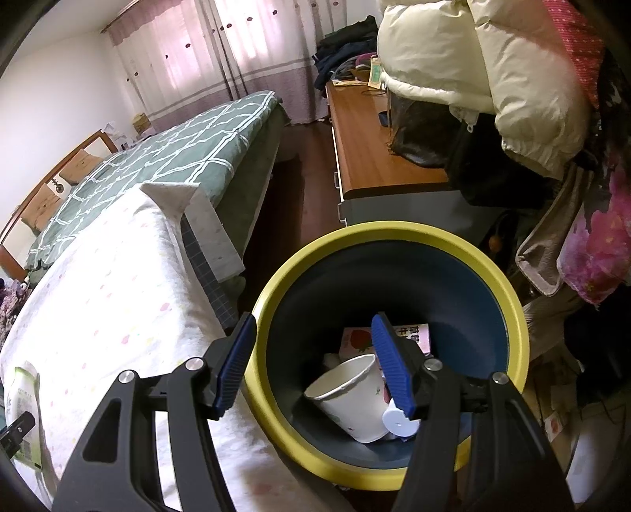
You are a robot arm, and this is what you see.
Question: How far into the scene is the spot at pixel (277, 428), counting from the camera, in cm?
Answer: 13.2 centimetres

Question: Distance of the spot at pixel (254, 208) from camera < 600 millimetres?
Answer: no

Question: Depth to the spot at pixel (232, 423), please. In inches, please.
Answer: 4.1 inches

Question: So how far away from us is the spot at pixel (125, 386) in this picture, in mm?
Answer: 53 millimetres

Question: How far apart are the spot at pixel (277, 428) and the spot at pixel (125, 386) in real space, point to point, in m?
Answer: 0.113 metres

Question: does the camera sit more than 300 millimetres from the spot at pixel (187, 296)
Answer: no

